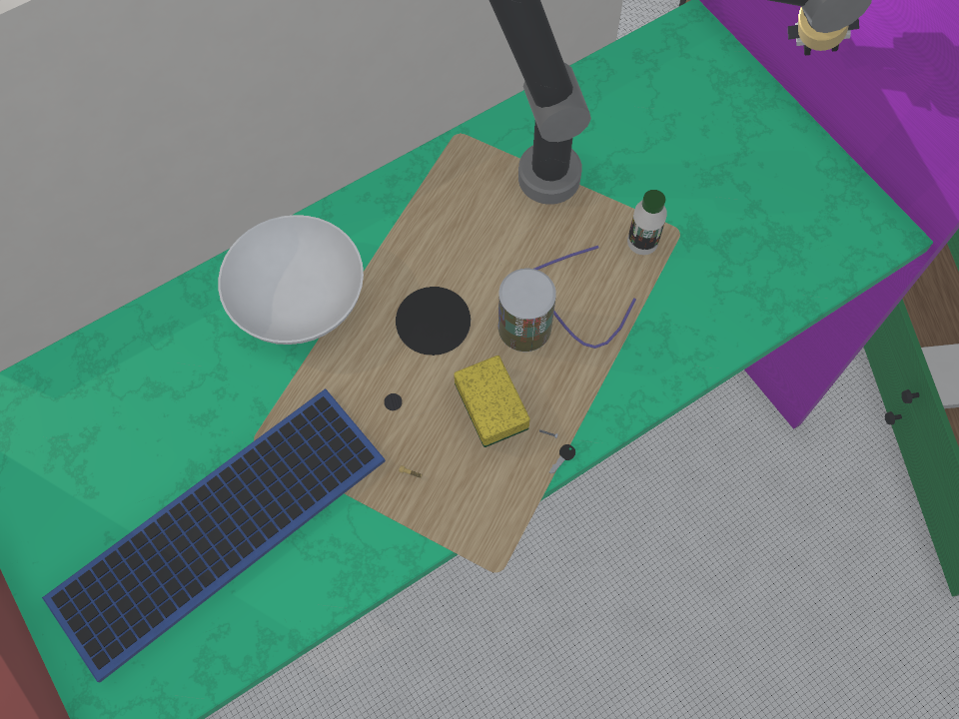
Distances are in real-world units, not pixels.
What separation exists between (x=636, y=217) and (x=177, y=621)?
2.608 feet

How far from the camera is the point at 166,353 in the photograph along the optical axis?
4.626 ft

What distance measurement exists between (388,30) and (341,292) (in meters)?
0.451

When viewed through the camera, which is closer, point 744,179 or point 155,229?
point 744,179

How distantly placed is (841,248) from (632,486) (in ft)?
2.615

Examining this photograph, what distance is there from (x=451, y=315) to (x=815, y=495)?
1.055 metres

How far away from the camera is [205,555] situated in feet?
4.188

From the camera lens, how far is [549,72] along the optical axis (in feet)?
4.119

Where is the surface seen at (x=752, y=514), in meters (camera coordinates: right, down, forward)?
(0.558, 0.317, 2.089)

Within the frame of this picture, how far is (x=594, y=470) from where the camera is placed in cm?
212.9

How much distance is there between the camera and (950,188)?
4.555 feet

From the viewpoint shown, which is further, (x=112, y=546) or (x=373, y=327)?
(x=373, y=327)

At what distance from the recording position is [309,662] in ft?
6.481

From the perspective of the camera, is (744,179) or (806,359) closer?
(744,179)

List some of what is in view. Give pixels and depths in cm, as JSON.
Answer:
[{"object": "bottle", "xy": [647, 223], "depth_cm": 139.4}, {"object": "key", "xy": [563, 456], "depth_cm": 134.1}]

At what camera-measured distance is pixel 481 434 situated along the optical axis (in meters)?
1.320

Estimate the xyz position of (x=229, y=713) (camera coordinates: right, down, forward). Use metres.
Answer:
(-0.474, 0.671, 1.938)

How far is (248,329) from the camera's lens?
137.9 cm
